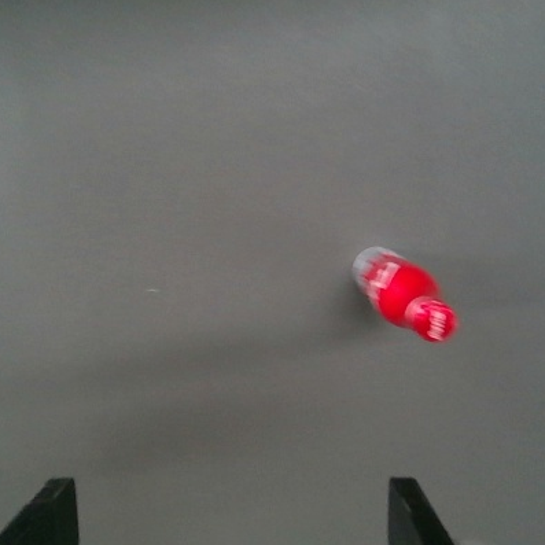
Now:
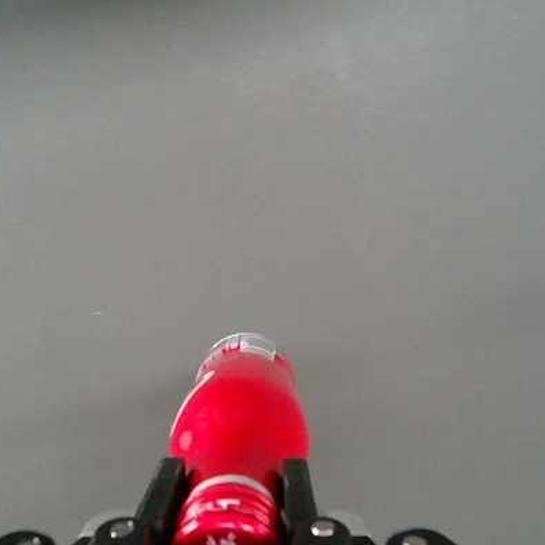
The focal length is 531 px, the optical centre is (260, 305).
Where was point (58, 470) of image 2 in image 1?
[97, 451]
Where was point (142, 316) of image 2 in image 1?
[200, 296]
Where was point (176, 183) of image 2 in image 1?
[250, 157]
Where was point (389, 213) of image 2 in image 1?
[471, 205]
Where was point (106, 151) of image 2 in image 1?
[177, 117]
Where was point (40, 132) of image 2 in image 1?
[107, 91]
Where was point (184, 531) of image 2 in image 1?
moved
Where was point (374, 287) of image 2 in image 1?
[446, 282]
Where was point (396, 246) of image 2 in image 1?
[474, 241]
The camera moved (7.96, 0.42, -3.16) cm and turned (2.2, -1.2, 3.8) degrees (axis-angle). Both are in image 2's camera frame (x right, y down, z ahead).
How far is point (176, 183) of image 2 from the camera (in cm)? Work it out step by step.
Same point in image 1: (250, 157)
Lens distortion: small
Without the rotation = (250, 157) rotated by (-2.2, 1.2, -3.8) degrees = (252, 179)
Shift in x = 252 − 176 = 76 px
Pixels from centre = 252 − 260 = -8 px
Depth = (focal length × move right − pixels from centre × move ahead) ÷ shift = (531 × 7.96 − (-8) × (-3.16)) ÷ 76 = (4226.76 − 25.28) ÷ 76 = 4201.48 ÷ 76 = 55.3 cm
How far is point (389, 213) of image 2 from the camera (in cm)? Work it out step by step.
Same point in image 1: (471, 205)
Lens distortion: small
Without the rotation = (471, 205) rotated by (-2.2, 1.2, -3.8) degrees = (476, 211)
Shift in x = 476 − 389 = 87 px
Pixels from centre = 476 − 260 = 216 px
Depth = (focal length × move right − pixels from centre × move ahead) ÷ shift = (531 × 7.96 − 216 × (-3.16)) ÷ 87 = (4226.76 − (-682.56)) ÷ 87 = 4909.32 ÷ 87 = 56.4 cm
